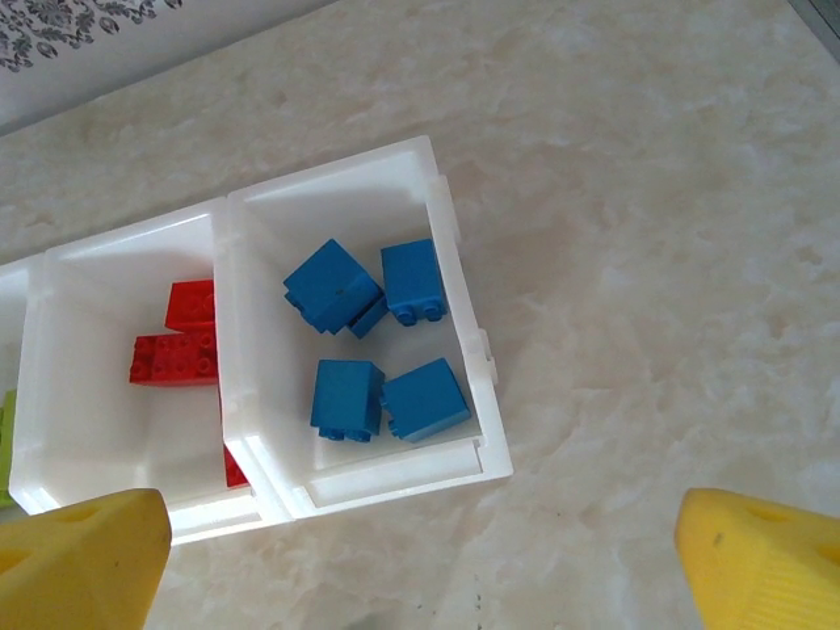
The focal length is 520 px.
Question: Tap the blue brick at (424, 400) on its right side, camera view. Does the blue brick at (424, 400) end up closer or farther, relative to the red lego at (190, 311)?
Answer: closer

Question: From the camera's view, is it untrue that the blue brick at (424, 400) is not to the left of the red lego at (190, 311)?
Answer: no

